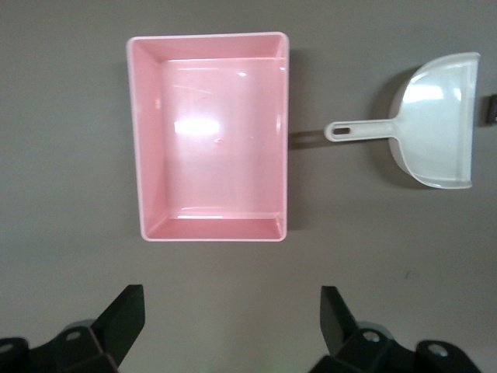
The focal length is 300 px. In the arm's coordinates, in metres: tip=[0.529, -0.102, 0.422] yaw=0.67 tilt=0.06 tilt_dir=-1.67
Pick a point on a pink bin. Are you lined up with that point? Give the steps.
Pink bin: pixel (209, 139)
Where the gripper would land: (255, 193)
Offset right in the picture ~ -0.085 m
Offset up in the picture ~ 0.104 m
Picture right, in the arm's axes = (cos(yaw), sin(yaw)) = (cos(0.67), sin(0.67)) = (0.784, 0.621)
Picture up, in the arm's axes = (-sin(yaw), cos(yaw)) = (-0.621, 0.784)
Move = offset right * picture right + offset up * picture up = -0.085 * (0.784, 0.621) + 0.104 * (-0.621, 0.784) = (-0.131, 0.029) m
Target = tip + move = (0.529, -0.102) + (-0.131, 0.029) = (0.398, -0.073) m
Distance to move = sqrt((-0.131)**2 + 0.029**2) = 0.134 m
Lined up (within 0.02 m)? 0.134 >= 0.02, so no
